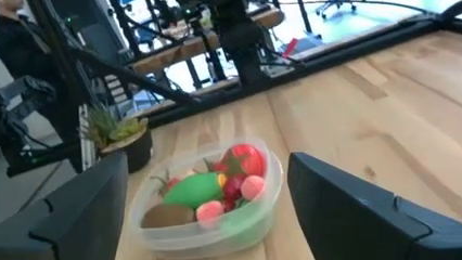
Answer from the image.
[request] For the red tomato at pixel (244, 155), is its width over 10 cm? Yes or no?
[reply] No
